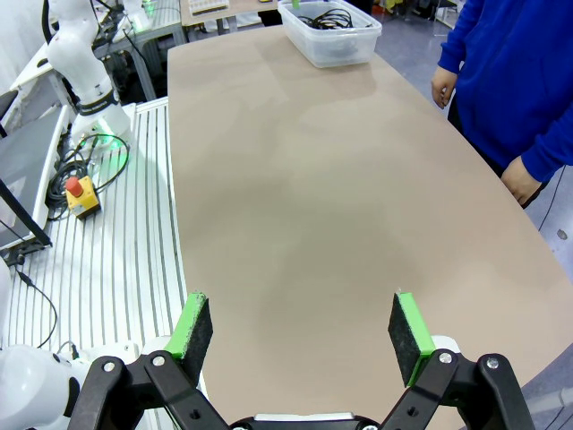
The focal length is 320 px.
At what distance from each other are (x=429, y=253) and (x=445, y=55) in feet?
2.188

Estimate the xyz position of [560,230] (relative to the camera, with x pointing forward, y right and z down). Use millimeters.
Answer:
(1473, 1679, 45)

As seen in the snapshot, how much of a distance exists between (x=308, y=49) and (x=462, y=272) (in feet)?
2.132

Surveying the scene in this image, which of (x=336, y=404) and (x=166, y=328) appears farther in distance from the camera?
(x=166, y=328)

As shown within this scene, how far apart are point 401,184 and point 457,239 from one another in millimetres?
138

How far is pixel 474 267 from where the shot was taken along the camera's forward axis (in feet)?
1.428

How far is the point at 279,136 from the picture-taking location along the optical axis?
0.619 metres

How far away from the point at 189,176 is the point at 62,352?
1.456 ft

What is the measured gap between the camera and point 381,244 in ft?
1.538

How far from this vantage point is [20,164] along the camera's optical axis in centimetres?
78.6

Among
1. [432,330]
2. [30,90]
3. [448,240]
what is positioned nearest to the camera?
[432,330]

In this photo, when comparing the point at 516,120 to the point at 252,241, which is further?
the point at 516,120

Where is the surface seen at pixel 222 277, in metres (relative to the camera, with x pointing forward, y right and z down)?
(0.448, -0.093, 0.077)

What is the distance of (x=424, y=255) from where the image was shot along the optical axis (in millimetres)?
452

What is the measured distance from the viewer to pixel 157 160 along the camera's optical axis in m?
0.817

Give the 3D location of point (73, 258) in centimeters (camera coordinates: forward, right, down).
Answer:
(64.5, -50.9, 8.3)

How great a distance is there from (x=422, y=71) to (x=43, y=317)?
309.6cm

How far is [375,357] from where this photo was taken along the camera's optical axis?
0.373m

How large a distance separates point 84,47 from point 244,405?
88.1 cm

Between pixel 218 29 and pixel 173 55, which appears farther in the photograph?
pixel 218 29

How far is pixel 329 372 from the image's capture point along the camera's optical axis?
36.6cm

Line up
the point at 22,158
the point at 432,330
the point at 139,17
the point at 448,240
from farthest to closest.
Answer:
the point at 139,17 → the point at 22,158 → the point at 448,240 → the point at 432,330

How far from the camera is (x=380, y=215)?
499 millimetres
